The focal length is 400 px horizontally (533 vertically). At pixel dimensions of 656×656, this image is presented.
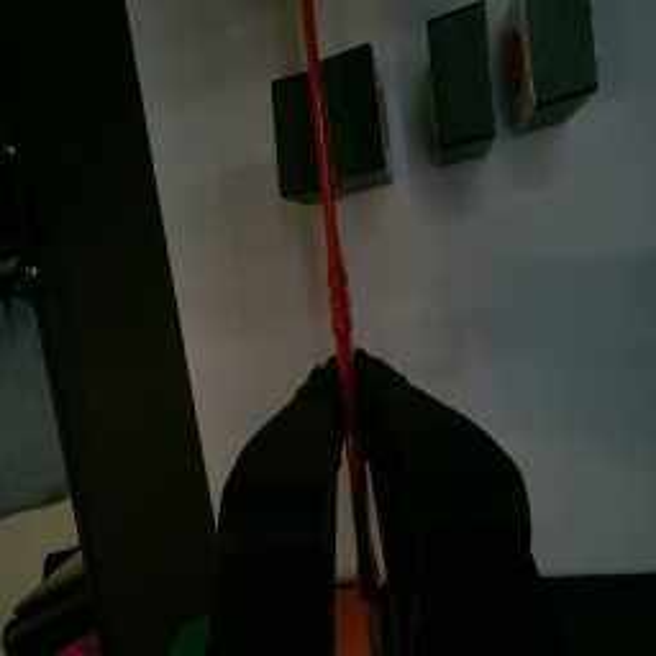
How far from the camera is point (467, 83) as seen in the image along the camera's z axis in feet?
0.504

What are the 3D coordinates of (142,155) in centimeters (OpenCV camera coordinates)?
(-11.4, -7.9, 24.0)

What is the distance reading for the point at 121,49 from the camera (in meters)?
0.239

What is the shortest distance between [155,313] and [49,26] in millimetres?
153

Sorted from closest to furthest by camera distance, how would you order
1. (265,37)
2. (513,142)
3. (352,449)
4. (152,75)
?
(352,449) < (513,142) < (265,37) < (152,75)

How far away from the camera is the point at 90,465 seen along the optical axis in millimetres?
273

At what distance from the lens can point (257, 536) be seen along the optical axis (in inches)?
2.71

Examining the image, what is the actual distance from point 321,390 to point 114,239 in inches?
8.03

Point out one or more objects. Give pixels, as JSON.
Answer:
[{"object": "knife", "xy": [342, 298]}]

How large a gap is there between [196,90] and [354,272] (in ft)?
0.397

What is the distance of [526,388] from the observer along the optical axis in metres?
0.192

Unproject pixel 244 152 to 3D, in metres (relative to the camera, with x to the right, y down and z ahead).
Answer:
(-0.047, -0.073, 0.222)

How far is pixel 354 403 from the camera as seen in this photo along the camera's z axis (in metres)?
0.113

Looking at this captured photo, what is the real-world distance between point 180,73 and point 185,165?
3.9 cm

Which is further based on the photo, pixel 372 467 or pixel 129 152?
pixel 129 152

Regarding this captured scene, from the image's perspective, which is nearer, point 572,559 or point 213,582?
point 572,559

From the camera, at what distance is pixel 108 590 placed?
10.94 inches

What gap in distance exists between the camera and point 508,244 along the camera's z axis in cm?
18.9
